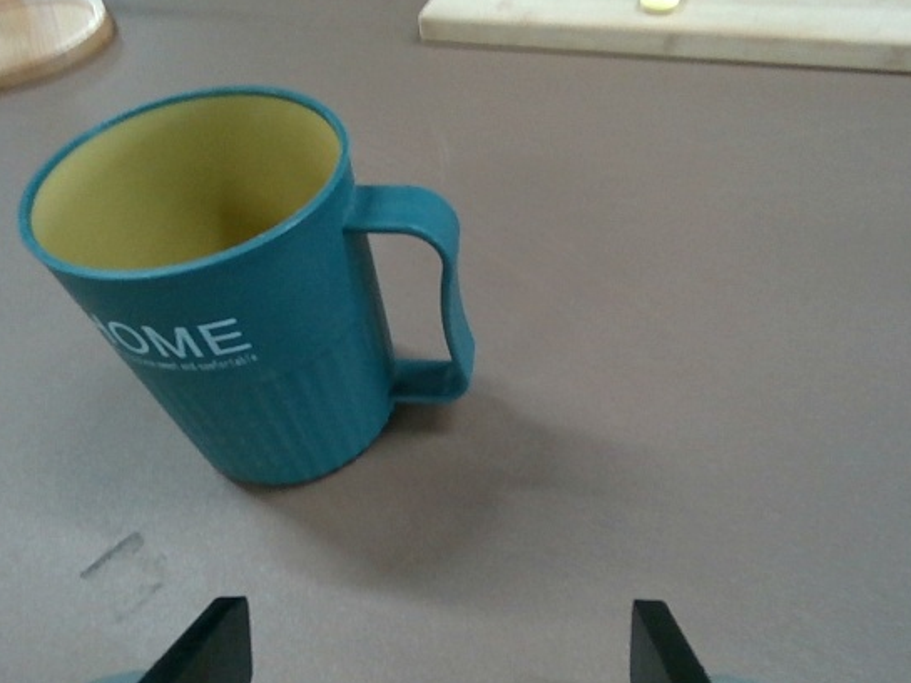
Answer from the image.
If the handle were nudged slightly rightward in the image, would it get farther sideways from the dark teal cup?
yes
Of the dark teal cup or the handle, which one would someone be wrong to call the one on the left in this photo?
the handle
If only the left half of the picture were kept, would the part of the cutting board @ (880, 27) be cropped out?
yes
